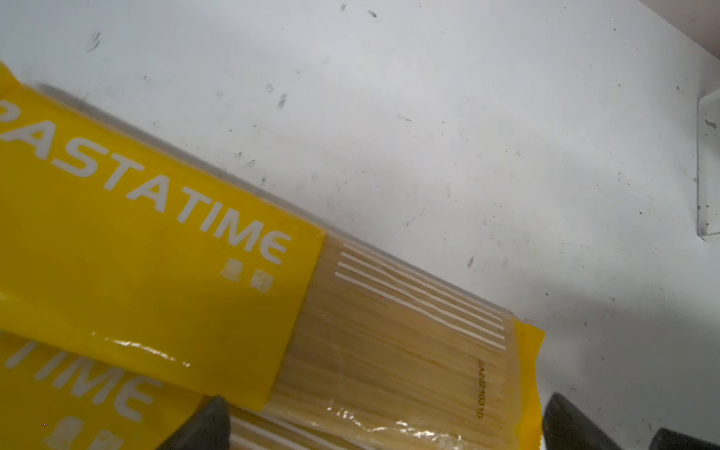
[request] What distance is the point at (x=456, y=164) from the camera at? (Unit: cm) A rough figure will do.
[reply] 24 cm.
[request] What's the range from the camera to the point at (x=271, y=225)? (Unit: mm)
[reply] 168 mm.
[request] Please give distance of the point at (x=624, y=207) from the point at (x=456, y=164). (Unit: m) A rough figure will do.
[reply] 0.18 m.
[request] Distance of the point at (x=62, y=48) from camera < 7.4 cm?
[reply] No.
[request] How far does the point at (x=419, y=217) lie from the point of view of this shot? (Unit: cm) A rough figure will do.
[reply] 22 cm.
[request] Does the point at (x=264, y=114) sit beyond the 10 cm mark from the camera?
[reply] Yes.
